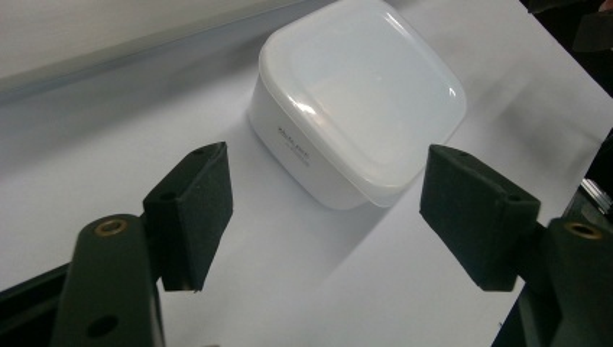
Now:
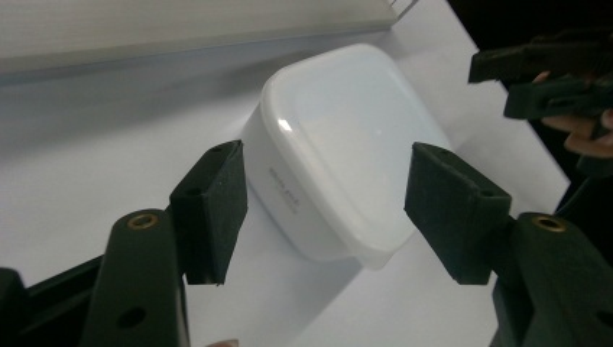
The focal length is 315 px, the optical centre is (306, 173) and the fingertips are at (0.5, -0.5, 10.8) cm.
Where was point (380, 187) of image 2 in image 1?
[389, 130]
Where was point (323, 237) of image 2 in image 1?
[337, 184]
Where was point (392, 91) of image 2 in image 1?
[392, 37]
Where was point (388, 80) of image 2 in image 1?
[386, 26]
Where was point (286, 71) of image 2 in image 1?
[280, 36]
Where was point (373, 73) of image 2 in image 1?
[369, 21]
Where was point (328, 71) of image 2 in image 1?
[323, 29]
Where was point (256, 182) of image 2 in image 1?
[266, 140]
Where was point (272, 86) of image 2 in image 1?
[267, 50]
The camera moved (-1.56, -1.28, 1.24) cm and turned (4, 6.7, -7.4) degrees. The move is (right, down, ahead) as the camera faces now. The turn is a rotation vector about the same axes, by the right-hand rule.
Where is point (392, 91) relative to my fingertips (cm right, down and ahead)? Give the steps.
Same point in image 1: (392, 37)
Lens distortion: small
Corrected for the turn = (392, 37) rotated by (-4, -6.7, 7.4) degrees = (366, 75)
Disparity in x = 366 - 392 = -26 px
Pixels from centre = 366 - 306 = 60 px
Depth = (focal length * move right - pixels from centre * move ahead) / disparity = (315 * (-1.56) - 60 * 1.24) / (-26) = (-491.4 - 74.4) / (-26) = -565.8 / (-26) = 21.8 cm
Right of the camera = (x - centre x) * depth / focal length = (392 - 306) * 21.8 / 315 = 6.0 cm
Down from the camera = (y - centre y) * depth / focal length = (91 - 173) * 21.8 / 315 = -5.7 cm
From the fingertips = (right, down, depth) - fingertips = (6.0, -5.7, 21.8) - (0.5, -0.5, 10.8) = (5.5, -5.2, 11.0) cm
Between the fingers? no
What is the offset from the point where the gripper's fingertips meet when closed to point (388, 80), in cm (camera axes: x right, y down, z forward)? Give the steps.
Same point in image 1: (386, 26)
Lens distortion: small
Corrected for the turn = (386, 26) rotated by (-4, -6.7, 7.4) degrees = (362, 64)
Disparity in x = 362 - 388 = -26 px
Pixels from centre = 362 - 306 = 56 px
Depth = (focal length * move right - pixels from centre * move ahead) / disparity = (315 * (-1.56) - 56 * 1.24) / (-26) = (-491.4 - 69.44) / (-26) = -560.84 / (-26) = 21.6 cm
Right of the camera = (x - centre x) * depth / focal length = (388 - 306) * 21.6 / 315 = 5.6 cm
Down from the camera = (y - centre y) * depth / focal length = (80 - 173) * 21.6 / 315 = -6.4 cm
From the fingertips = (right, down, depth) - fingertips = (5.6, -6.4, 21.6) - (0.5, -0.5, 10.8) = (5.1, -5.9, 10.8) cm
Between the fingers? no
